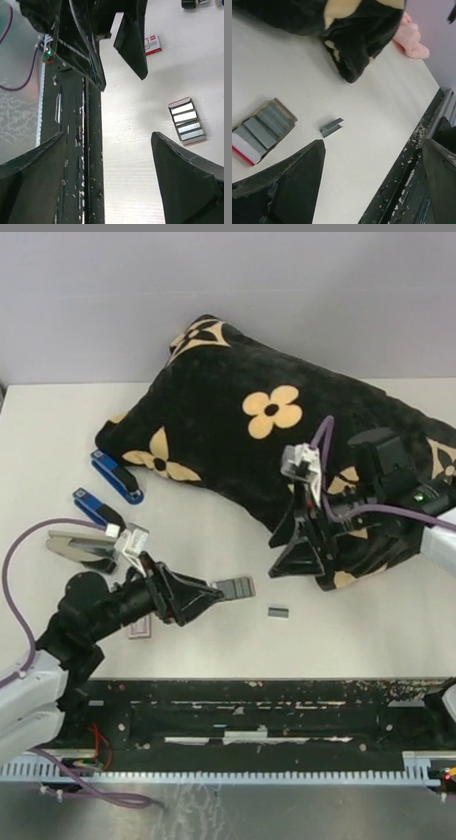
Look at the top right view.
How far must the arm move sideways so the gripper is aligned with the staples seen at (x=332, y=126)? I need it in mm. 58 millimeters to the left
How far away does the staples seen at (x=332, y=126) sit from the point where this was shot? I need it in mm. around 310 millimeters
